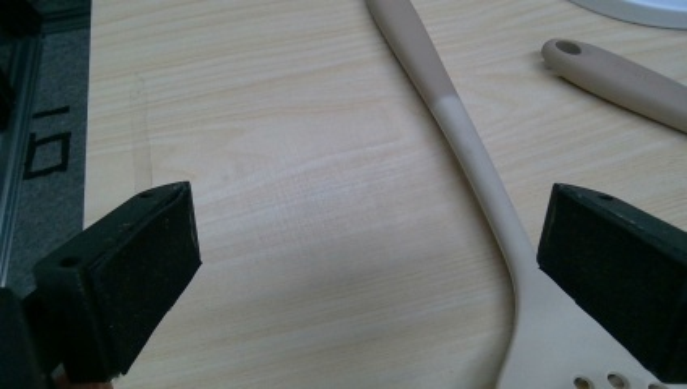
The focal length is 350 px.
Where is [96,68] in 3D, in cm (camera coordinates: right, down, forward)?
(-15.8, -8.1, 22.4)

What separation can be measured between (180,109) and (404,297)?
16.4 cm

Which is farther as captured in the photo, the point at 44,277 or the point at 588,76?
the point at 588,76

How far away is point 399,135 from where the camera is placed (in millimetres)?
195

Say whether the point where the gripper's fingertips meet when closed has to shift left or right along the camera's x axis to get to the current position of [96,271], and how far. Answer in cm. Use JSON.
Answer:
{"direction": "left", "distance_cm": 5.0}

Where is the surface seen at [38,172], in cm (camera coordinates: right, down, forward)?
(-76.5, -5.6, 87.4)

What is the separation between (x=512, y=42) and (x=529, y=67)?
0.067ft

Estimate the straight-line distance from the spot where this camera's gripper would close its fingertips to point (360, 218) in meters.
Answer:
0.07

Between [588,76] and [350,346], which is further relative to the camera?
[588,76]

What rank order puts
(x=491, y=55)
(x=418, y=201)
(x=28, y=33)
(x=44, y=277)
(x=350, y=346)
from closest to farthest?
(x=44, y=277) < (x=350, y=346) < (x=418, y=201) < (x=491, y=55) < (x=28, y=33)

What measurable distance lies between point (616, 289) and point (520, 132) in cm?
13.8

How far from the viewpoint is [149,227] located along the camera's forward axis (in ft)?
0.23

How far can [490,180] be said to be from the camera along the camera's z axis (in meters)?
0.17

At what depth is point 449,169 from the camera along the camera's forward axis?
0.611ft

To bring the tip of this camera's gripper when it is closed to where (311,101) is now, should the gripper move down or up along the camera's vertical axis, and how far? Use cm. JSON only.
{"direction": "up", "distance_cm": 5.7}

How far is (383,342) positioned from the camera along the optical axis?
155 mm

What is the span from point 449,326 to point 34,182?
1.08 metres

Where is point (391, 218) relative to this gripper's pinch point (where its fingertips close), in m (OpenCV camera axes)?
(0.014, 0.010, 0.066)

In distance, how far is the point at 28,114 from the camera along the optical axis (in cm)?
94.0

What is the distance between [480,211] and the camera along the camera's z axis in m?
0.18

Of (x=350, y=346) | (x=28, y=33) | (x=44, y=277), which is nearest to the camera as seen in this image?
(x=44, y=277)

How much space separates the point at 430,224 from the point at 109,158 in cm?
18.0

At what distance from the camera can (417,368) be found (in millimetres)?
151

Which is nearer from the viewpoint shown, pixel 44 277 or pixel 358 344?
pixel 44 277

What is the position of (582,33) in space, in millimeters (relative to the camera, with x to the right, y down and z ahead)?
(150, -102, 219)

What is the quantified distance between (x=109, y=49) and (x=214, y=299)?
0.18 m

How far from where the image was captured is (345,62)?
0.22 metres
